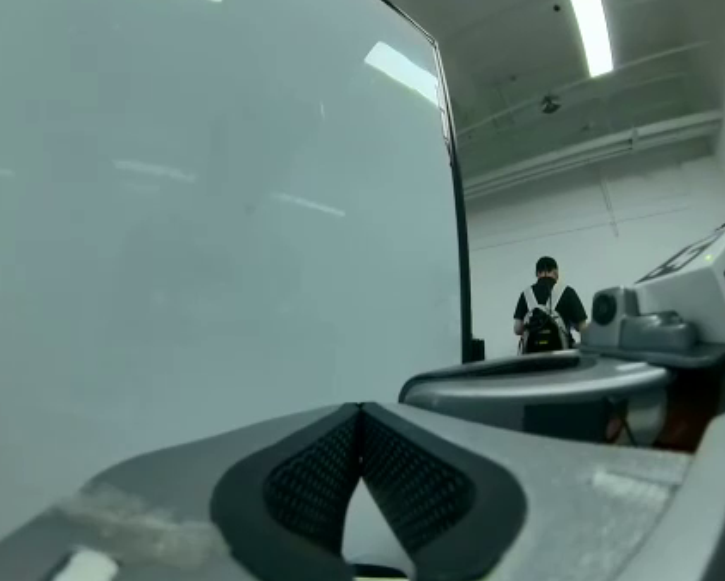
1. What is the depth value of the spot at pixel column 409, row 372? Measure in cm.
Roughly 25.2cm
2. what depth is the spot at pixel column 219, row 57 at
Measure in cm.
Roughly 14.3cm
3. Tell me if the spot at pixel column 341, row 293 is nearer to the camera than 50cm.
Yes
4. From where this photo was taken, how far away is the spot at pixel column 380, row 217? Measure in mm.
Roughly 238mm
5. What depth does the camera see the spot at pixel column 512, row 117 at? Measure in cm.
Roughly 243.5cm
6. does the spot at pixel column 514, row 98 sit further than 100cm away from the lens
Yes
